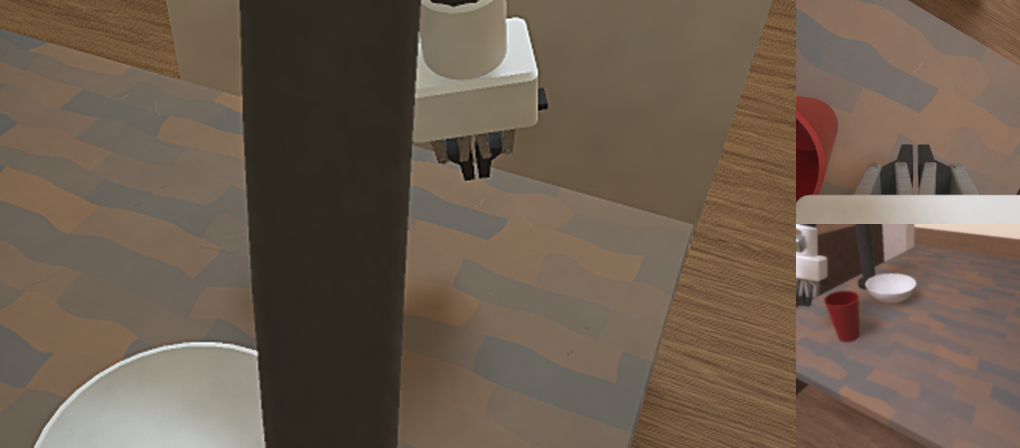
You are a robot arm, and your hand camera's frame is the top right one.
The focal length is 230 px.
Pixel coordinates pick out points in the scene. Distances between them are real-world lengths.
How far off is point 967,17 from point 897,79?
0.723 metres

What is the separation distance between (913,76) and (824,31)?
96mm

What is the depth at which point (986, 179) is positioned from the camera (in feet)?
0.851

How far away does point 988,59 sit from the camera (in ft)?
0.788

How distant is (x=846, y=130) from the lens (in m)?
0.231

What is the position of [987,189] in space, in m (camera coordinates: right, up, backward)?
(0.093, -0.091, -0.261)

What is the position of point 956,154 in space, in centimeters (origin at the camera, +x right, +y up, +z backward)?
(5.4, -4.8, -25.0)

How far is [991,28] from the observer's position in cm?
85.5

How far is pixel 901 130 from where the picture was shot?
23.8 cm

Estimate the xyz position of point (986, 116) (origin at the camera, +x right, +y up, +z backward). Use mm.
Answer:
(87, -5, -249)

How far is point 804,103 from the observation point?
0.145 metres

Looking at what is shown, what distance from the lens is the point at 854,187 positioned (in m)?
0.240

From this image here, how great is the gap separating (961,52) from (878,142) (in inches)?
5.07

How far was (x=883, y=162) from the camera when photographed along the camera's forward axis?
24.1 centimetres

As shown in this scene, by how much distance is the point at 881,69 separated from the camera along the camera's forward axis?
8.94 inches
